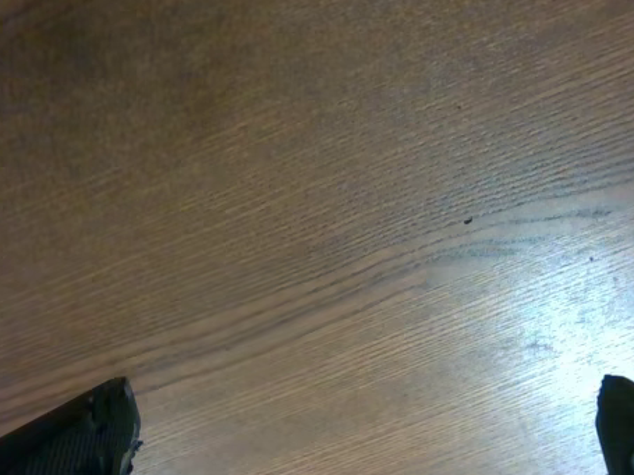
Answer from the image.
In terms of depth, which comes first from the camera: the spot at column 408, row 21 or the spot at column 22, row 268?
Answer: The spot at column 408, row 21.
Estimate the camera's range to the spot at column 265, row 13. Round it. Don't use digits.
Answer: Nineteen centimetres.
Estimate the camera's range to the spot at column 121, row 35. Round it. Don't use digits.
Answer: Nineteen centimetres.
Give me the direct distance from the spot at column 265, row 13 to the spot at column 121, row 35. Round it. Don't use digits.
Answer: Six centimetres.
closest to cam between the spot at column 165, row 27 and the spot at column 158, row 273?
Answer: The spot at column 165, row 27.
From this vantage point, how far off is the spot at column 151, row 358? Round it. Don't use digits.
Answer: Twenty-three centimetres.
